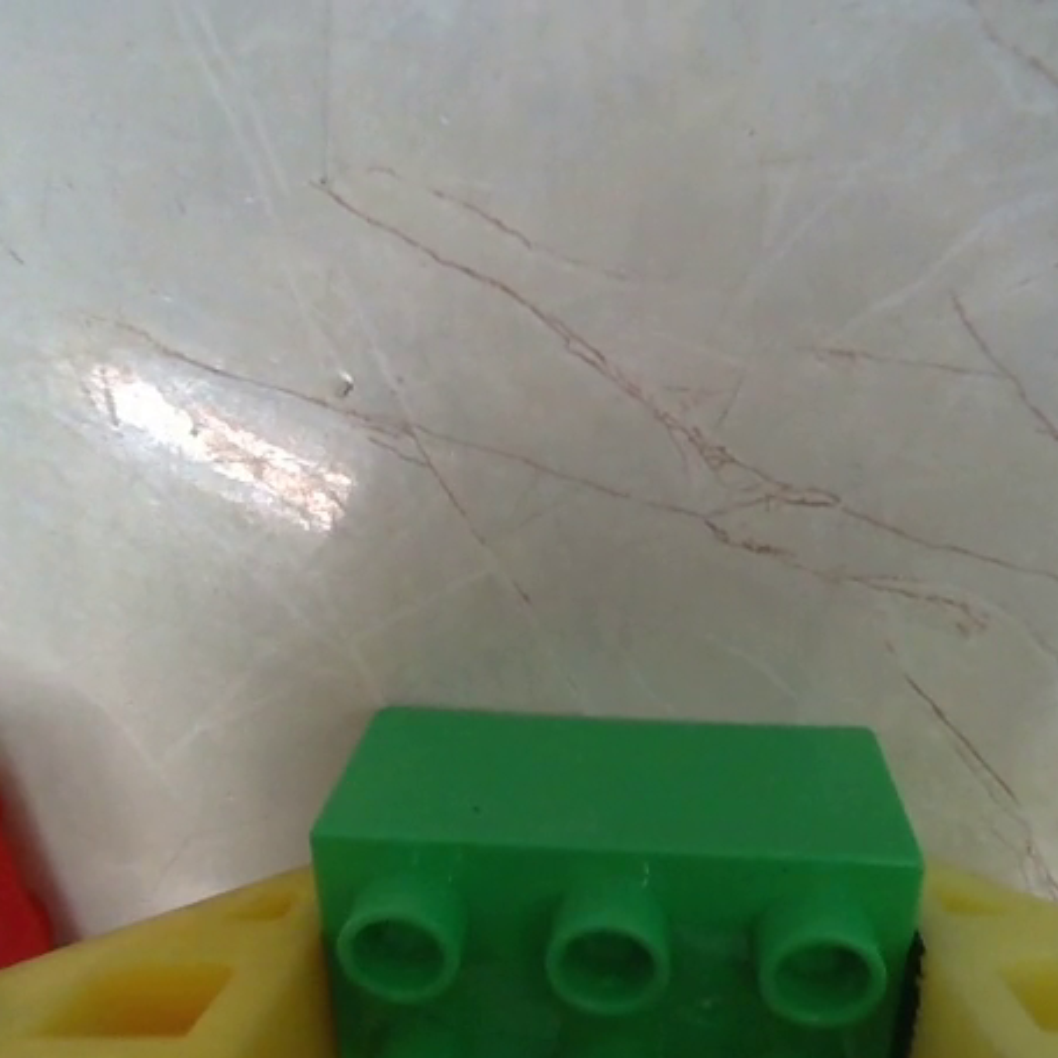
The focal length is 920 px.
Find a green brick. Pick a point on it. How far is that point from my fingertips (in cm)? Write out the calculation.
Where the fingertips would meet: pixel (610, 905), depth ~ 9.3 cm
Green brick: pixel (589, 917), depth ~ 6.8 cm
Ahead = object depth - fingertip depth = 6.8 - 9.3 = -2.5 cm
Right of the fingertips ~ -0.2 cm
Down from the fingertips ~ -0.9 cm
Total distance = sqrt(ahead**2 + right**2 + down**2) = sqrt((-2.5)**2 + (-0.2)**2 + (-0.9)**2) = 2.7 cm
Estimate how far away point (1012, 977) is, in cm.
6.8
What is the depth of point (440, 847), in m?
0.071
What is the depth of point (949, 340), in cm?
7.2
